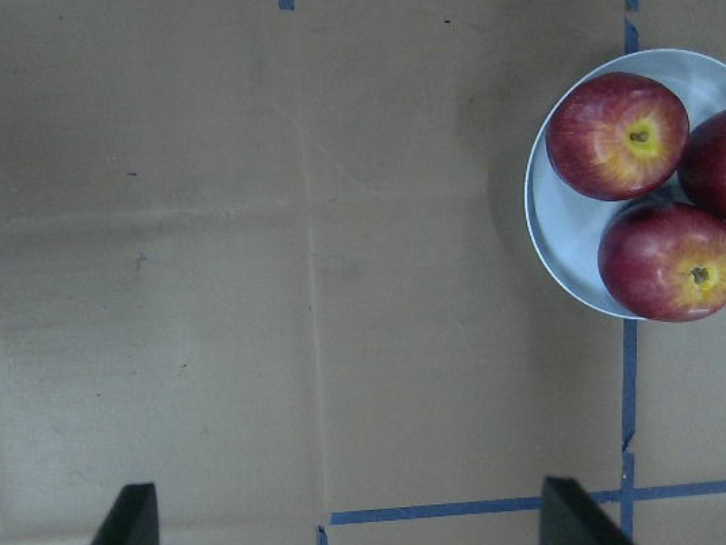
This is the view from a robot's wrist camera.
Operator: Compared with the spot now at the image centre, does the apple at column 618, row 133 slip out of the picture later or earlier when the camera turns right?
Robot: later
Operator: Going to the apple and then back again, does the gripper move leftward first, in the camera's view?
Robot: no
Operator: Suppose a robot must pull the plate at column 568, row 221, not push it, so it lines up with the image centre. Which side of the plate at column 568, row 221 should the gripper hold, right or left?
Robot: left
